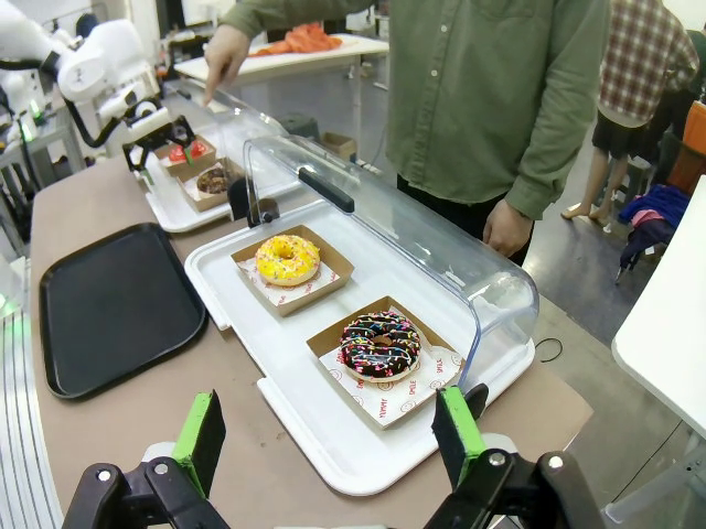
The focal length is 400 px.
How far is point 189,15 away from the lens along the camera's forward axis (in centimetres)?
340.7

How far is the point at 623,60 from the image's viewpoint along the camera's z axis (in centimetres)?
122.6

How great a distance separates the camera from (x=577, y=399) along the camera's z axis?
422mm

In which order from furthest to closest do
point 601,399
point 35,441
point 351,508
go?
point 601,399, point 35,441, point 351,508

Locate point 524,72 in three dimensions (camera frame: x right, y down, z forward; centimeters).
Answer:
(24.4, -28.6, 48.5)

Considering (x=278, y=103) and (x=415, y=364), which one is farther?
(x=278, y=103)

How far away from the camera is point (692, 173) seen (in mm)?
1424

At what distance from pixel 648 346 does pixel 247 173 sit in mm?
663

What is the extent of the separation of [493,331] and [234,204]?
20.54 inches

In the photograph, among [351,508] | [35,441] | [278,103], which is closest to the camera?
[351,508]

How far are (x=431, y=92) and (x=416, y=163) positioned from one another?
0.142 m

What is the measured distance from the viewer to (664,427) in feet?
3.359

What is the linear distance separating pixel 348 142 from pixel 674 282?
6.989 feet

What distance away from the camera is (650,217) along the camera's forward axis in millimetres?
1331

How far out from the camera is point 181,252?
2.108 feet

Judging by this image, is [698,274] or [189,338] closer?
[189,338]

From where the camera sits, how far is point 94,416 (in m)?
0.403

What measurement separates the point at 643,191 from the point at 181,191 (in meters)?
2.142

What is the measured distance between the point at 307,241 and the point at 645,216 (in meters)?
1.510

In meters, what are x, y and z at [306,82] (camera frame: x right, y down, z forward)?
(-0.316, -1.265, 2.437)

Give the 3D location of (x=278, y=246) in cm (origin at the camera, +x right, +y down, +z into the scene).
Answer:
(-11.2, -3.9, 58.6)

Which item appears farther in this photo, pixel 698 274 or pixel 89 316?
pixel 698 274

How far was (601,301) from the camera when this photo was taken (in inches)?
59.01
